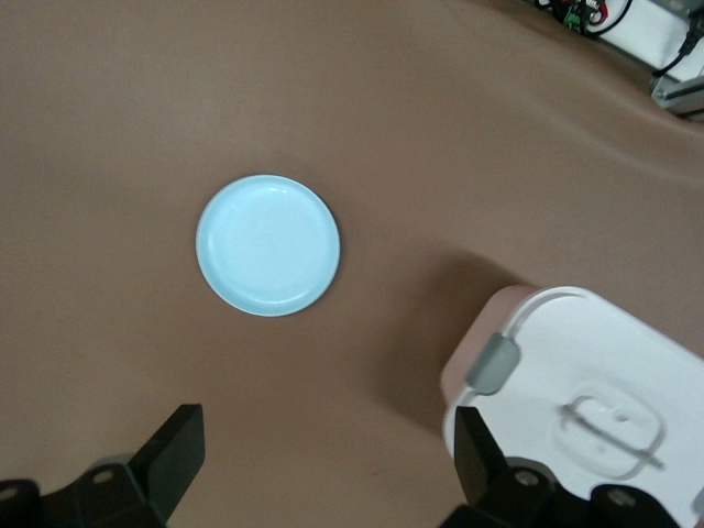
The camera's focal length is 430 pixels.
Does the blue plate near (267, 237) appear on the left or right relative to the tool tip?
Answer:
Left.
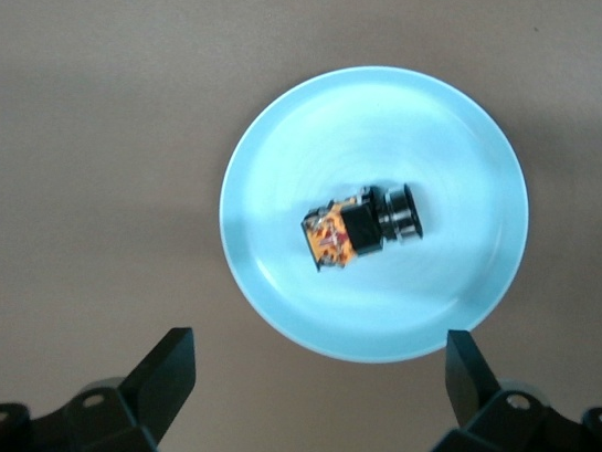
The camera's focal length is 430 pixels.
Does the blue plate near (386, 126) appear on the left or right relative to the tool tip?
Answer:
Right.
